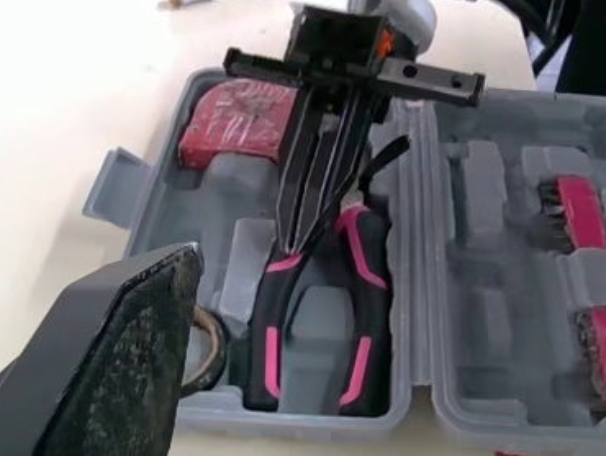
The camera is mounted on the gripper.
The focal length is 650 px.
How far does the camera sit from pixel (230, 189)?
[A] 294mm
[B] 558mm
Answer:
A
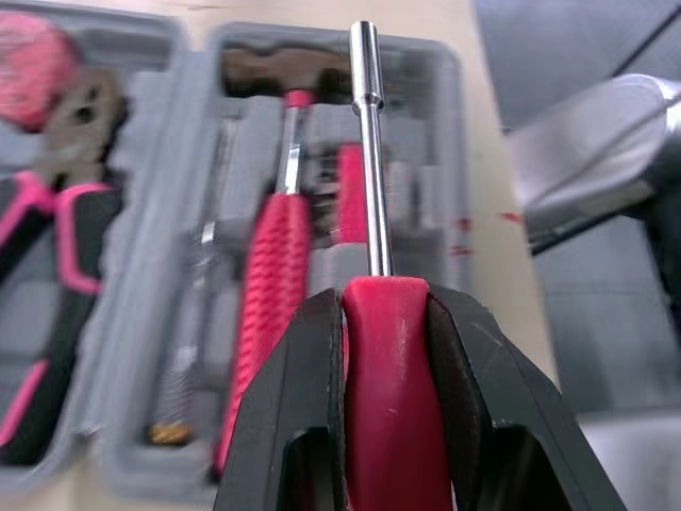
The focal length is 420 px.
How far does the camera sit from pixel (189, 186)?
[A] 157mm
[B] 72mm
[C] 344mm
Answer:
A
